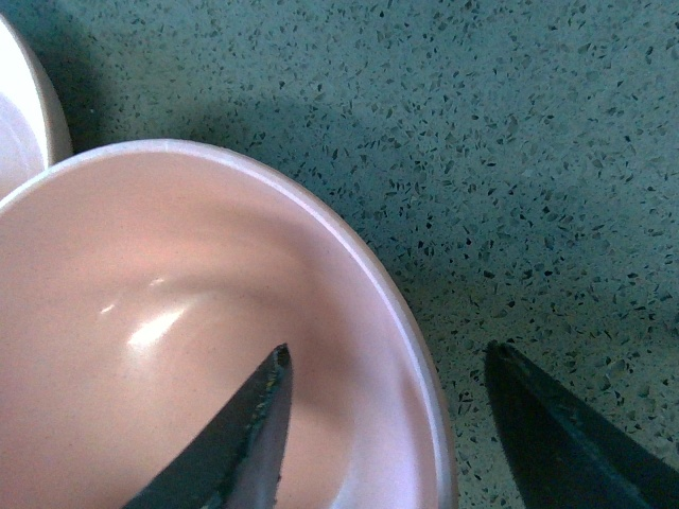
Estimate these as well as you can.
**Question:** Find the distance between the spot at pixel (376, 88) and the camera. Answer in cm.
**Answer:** about 14.2 centimetres

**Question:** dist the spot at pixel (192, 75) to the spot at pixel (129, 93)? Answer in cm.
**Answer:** about 2.9 centimetres

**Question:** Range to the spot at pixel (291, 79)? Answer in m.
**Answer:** about 0.150 metres

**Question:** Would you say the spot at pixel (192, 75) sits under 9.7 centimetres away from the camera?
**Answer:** no

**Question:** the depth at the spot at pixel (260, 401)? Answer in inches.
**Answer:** about 3.1 inches

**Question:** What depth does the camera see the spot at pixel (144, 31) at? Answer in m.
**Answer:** about 0.169 metres

